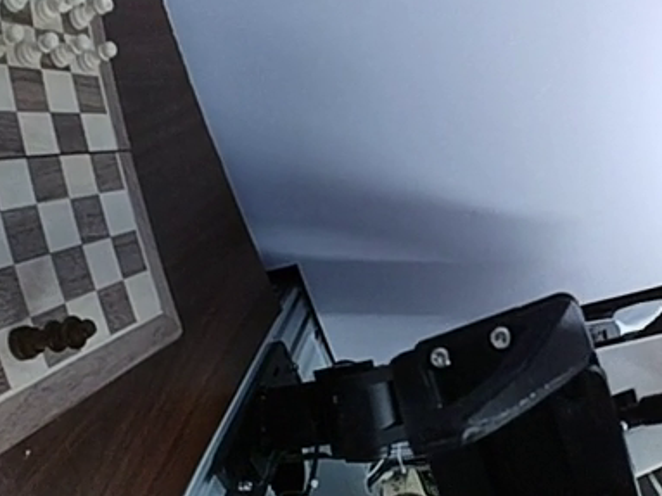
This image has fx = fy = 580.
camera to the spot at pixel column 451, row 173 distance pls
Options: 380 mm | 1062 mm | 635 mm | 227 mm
635 mm
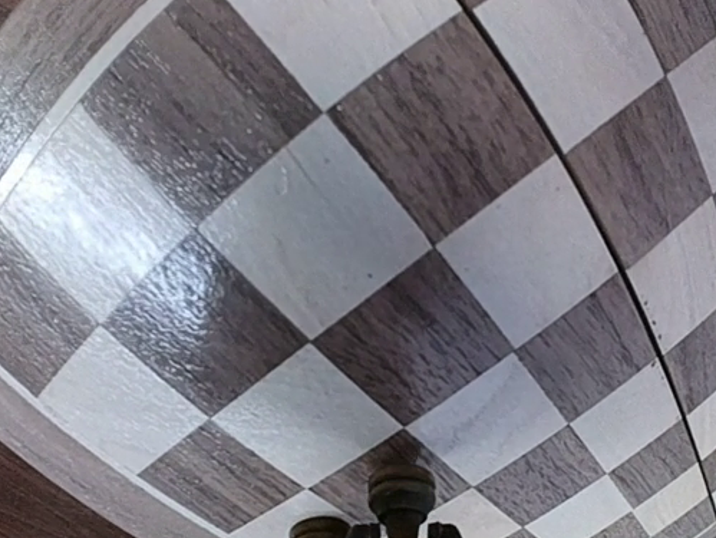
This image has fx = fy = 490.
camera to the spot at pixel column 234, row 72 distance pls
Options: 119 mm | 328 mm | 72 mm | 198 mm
72 mm
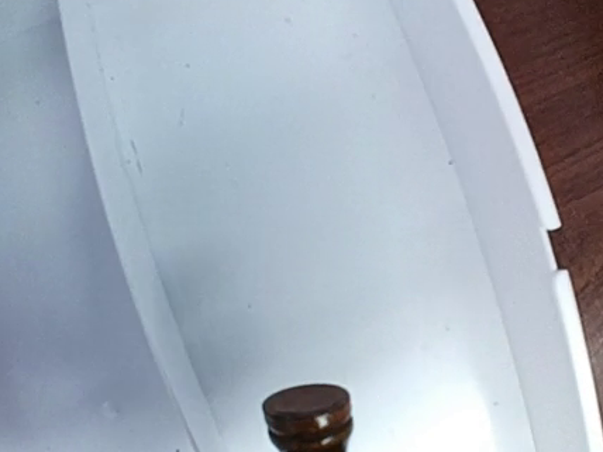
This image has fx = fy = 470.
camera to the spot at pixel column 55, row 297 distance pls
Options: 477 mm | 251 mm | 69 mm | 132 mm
132 mm
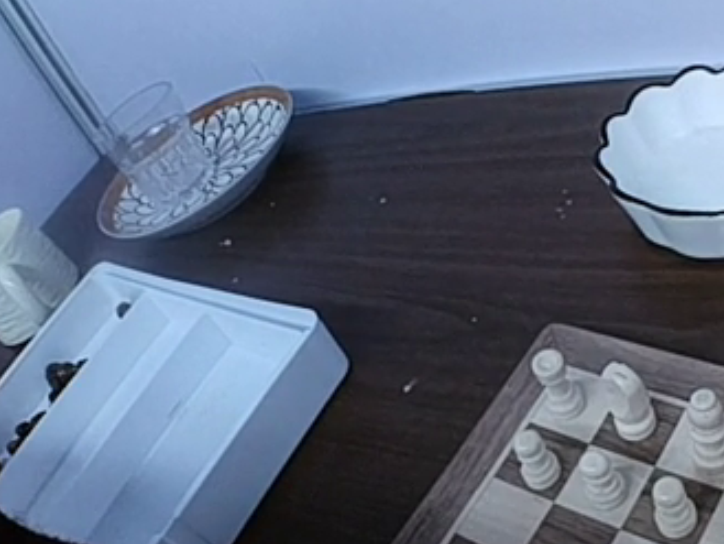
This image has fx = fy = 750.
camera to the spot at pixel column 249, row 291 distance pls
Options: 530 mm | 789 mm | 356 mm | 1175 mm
530 mm
